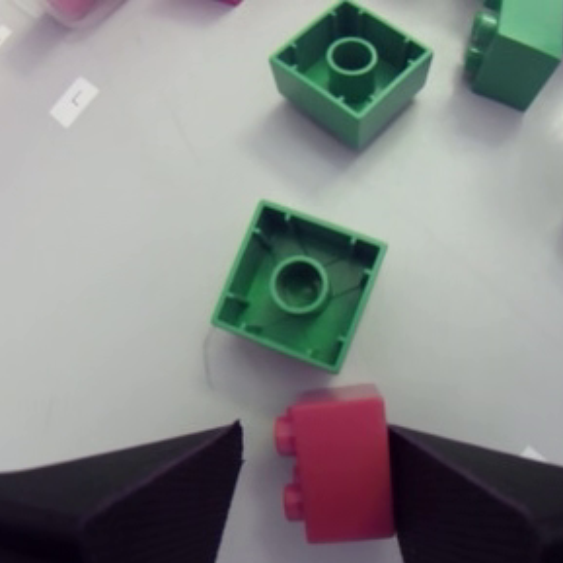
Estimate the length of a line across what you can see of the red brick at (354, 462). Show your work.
Physical size ≈ 2.0 cm
Edges: (293, 470), (388, 459)
Size in the image = √((388 - 293)² + (470 - 459)²) = 96 px
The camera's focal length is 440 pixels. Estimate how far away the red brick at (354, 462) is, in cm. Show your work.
Depth = focal length · physical size / size in the image = 440 · 2.0 / 96 = 9.2 cm
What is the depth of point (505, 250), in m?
0.117
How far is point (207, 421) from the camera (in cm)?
12.2
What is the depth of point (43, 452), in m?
0.127
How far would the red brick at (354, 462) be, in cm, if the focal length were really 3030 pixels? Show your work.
Depth = focal length · physical size / size in the image = 3030 · 2.0 / 96 = 63.1 cm
